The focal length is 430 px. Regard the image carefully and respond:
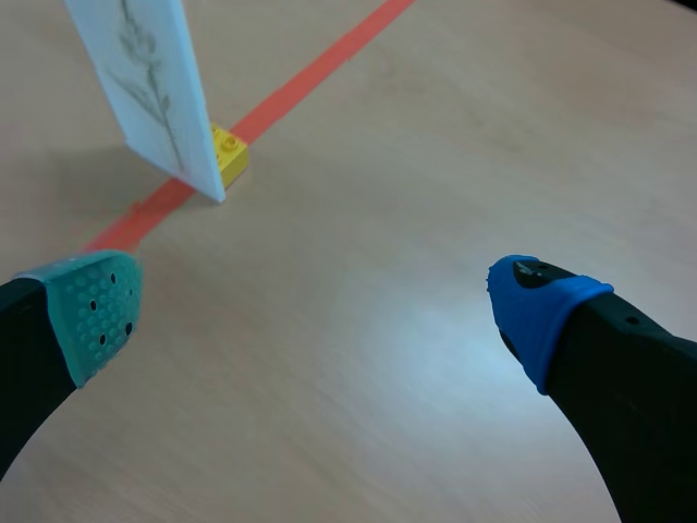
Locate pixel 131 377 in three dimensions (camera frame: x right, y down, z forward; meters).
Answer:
(-0.117, 0.062, 0.221)

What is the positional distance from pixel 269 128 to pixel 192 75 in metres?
0.115

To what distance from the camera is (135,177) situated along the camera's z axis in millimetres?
274

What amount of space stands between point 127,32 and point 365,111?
17.1cm

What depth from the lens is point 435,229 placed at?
28.0 cm

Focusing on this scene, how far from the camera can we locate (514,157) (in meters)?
0.315

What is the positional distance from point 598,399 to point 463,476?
16.5 cm

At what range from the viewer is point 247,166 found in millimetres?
286

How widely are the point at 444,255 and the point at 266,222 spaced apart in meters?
0.115

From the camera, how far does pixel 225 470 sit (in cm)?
20.7

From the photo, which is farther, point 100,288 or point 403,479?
point 403,479

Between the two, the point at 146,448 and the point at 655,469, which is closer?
the point at 655,469

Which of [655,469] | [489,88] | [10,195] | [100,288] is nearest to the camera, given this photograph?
[655,469]

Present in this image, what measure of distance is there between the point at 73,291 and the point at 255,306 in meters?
0.159

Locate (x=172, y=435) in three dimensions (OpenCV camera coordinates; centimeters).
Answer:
(-9.2, 8.8, 21.1)

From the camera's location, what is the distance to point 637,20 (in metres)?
0.410

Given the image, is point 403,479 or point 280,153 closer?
point 403,479

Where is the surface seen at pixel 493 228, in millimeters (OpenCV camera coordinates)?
(93, -21, 286)

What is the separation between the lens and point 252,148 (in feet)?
0.962

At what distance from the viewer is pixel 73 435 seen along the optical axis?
20.7 centimetres

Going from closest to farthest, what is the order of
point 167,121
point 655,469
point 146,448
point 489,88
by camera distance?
point 655,469 < point 146,448 < point 167,121 < point 489,88

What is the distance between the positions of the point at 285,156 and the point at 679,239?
283mm

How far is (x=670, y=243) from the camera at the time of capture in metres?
0.296
